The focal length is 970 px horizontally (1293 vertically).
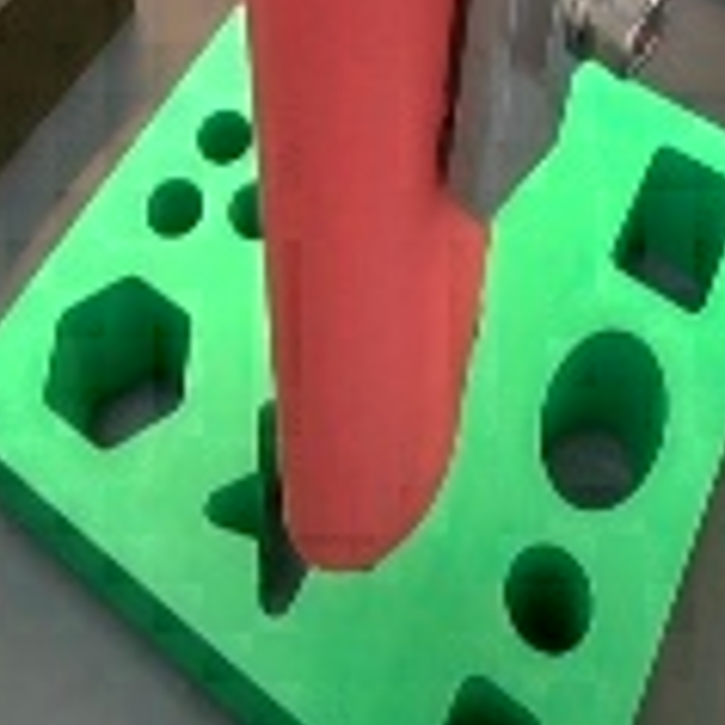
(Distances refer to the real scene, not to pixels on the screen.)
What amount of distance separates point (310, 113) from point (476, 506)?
0.599 feet

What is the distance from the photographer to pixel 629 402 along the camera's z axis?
35.7 centimetres

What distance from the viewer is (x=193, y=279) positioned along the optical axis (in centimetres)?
34.6

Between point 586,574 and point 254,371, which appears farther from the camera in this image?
point 254,371

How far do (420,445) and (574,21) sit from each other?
0.102m

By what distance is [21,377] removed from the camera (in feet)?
1.081

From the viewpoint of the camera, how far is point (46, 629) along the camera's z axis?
0.347 meters

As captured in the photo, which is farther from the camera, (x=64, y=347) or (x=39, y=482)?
(x=64, y=347)

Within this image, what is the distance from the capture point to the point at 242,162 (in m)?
0.367

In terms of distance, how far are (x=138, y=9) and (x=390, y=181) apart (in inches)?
14.07

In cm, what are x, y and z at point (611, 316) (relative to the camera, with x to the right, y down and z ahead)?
(8.7, -1.3, 34.0)

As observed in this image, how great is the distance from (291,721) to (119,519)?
0.073 m

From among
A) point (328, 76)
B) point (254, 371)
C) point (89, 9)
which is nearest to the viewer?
point (328, 76)

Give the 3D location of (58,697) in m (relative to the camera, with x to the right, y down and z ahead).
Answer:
(-0.105, 0.086, 0.337)

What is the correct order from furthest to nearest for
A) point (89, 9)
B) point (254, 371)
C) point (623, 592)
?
point (89, 9)
point (254, 371)
point (623, 592)

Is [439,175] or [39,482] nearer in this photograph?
[439,175]

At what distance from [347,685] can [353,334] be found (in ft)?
0.439

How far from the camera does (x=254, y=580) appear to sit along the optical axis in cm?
30.2

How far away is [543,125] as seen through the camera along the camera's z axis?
14.0cm

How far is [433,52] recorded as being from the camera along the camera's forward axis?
140 millimetres

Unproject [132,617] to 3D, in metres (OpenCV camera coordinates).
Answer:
(-0.080, 0.066, 0.340)

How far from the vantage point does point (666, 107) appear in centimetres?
37.9

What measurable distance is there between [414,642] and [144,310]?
139 millimetres
